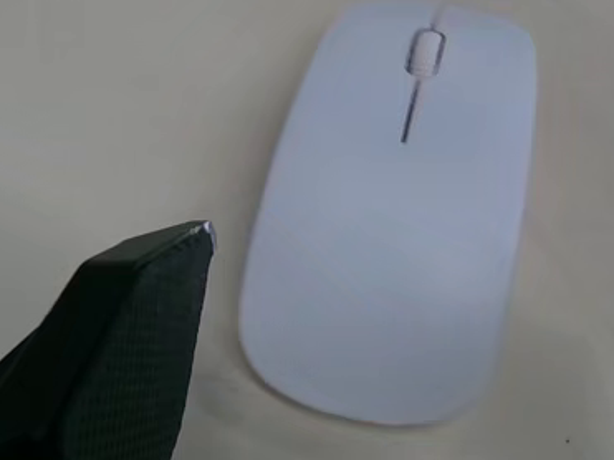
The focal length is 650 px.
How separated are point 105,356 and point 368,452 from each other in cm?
6.6

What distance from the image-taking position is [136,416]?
73 mm

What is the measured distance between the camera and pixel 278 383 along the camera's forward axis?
12.6 centimetres

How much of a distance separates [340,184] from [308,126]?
19 mm

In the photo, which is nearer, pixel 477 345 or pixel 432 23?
pixel 477 345

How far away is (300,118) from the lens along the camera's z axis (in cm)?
15.6

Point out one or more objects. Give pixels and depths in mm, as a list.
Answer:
- mouse (398, 209): 138 mm

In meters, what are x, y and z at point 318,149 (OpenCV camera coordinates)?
(0.003, -0.019, 0.150)

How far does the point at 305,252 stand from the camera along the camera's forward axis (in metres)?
0.138

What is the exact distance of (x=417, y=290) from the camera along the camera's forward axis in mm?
127

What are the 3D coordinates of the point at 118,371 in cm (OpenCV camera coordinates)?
(-1.9, 1.4, 6.9)

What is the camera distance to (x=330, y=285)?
0.133 metres

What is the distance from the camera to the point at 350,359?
0.408 feet

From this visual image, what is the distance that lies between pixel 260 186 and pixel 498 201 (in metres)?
0.054

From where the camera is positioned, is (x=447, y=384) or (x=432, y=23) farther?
(x=432, y=23)

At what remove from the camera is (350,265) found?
134 mm

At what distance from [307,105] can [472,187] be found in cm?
4.7
